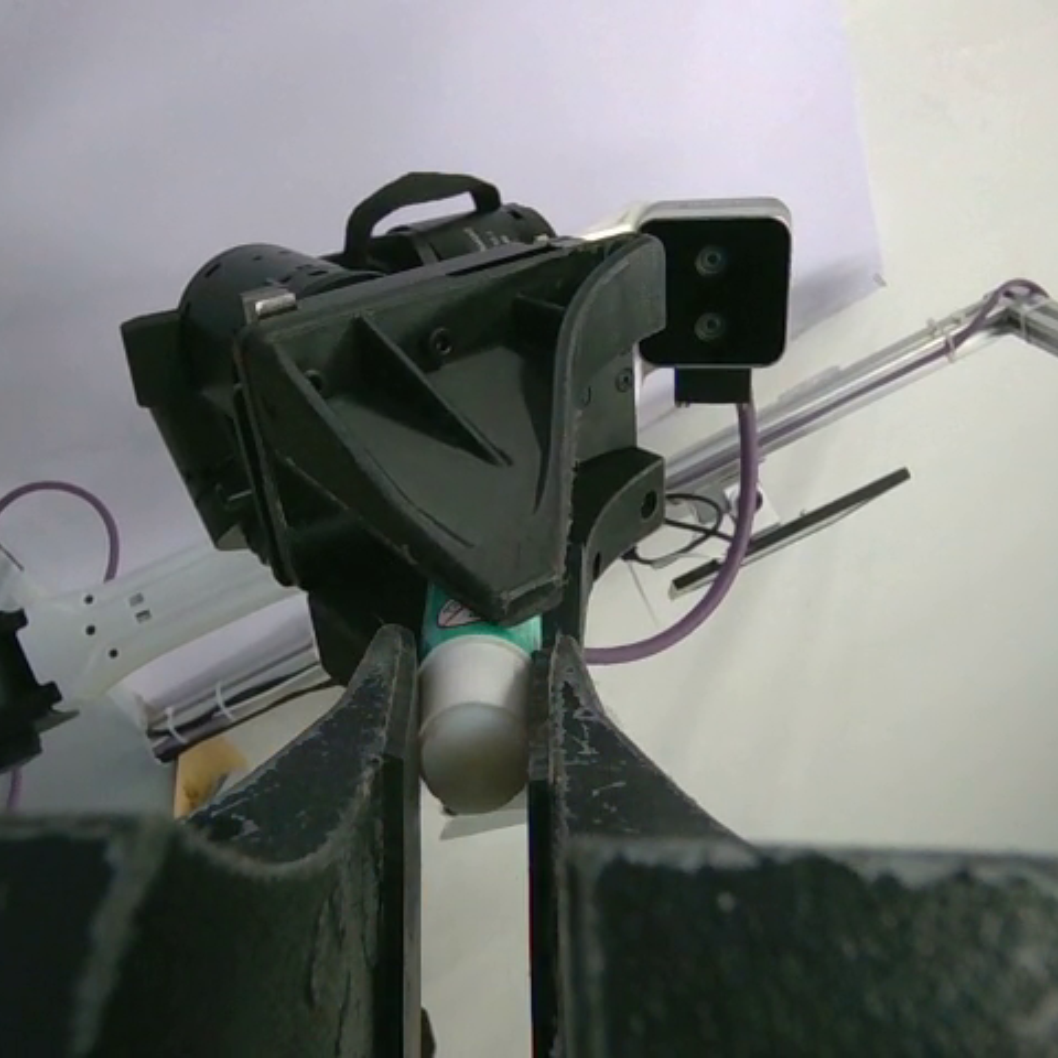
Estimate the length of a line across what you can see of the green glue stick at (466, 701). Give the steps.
Physical span ≈ 1.3 cm
Endpoints: (420, 697), (527, 708)
Span in pixels = √((527 - 420)² + (708 - 697)²) = 108 px
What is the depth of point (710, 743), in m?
1.44
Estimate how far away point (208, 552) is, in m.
0.57
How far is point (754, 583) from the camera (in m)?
1.30
